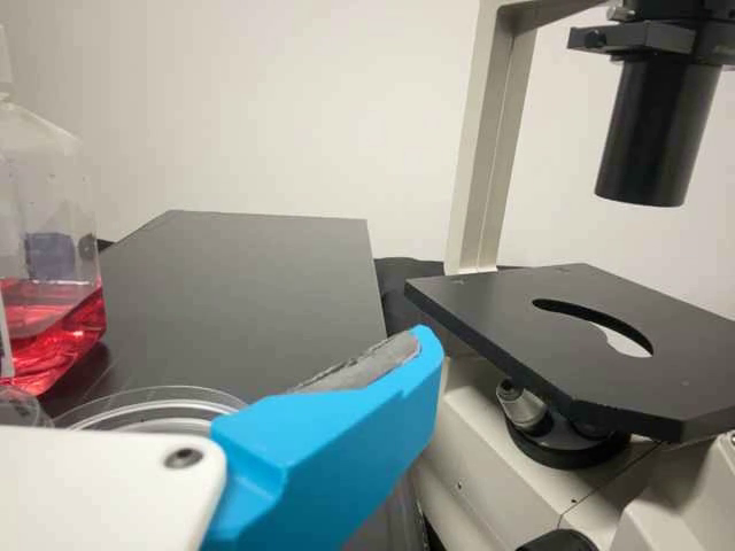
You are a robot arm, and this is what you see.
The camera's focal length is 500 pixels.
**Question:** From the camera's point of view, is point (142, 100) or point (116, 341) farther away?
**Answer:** Point (142, 100)

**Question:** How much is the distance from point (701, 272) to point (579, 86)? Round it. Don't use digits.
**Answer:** Forty-five centimetres

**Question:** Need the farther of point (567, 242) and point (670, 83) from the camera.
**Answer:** Point (567, 242)

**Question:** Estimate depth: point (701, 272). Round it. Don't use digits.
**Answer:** One hundred one centimetres

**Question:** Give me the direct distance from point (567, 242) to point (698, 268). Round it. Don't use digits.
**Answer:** Twenty-six centimetres

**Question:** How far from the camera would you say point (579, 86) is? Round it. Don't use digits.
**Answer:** Ninety-one centimetres

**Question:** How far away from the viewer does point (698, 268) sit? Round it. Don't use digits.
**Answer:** One hundred one centimetres

